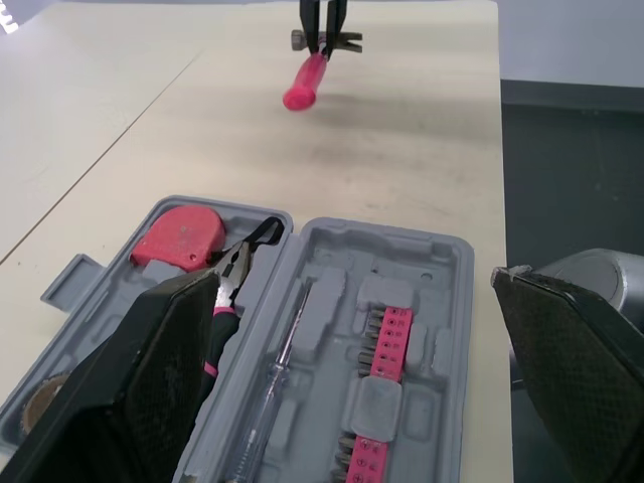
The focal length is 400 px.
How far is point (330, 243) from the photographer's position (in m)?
0.283

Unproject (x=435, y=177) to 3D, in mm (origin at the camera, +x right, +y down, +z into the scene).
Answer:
(93, -56, 331)

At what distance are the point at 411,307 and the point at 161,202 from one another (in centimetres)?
20.9

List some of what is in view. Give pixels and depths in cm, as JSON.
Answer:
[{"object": "thin screwdriver", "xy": [277, 367], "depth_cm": 22.7}]

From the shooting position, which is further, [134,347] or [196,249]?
[196,249]

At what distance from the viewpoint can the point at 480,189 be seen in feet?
1.041

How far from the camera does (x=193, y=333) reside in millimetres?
81

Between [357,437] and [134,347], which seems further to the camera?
[357,437]

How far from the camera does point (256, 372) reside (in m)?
0.221

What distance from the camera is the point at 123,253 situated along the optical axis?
0.285 m

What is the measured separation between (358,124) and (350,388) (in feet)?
0.856

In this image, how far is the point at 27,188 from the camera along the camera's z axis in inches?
14.78

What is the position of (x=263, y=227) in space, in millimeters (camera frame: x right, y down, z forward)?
(-45, -13, 294)

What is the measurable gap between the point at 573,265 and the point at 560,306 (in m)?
0.323

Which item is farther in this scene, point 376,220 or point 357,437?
point 376,220

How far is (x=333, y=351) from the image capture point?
232 mm

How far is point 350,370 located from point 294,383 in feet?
0.106

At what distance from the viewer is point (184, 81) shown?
480 millimetres
